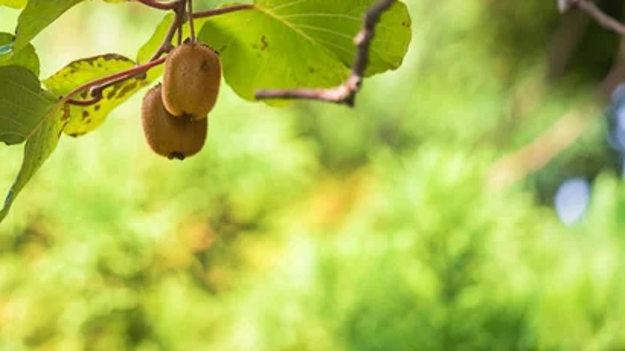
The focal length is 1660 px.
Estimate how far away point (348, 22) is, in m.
1.377
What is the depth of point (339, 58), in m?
1.403
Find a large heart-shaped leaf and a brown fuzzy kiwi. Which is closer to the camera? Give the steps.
Large heart-shaped leaf: at (307, 25), depth ~ 139.0 cm
Brown fuzzy kiwi: at (191, 80), depth ~ 124.6 cm
Compare the depths: 124.6 < 139.0
Closer to the camera: brown fuzzy kiwi
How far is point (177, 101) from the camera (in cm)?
125.6
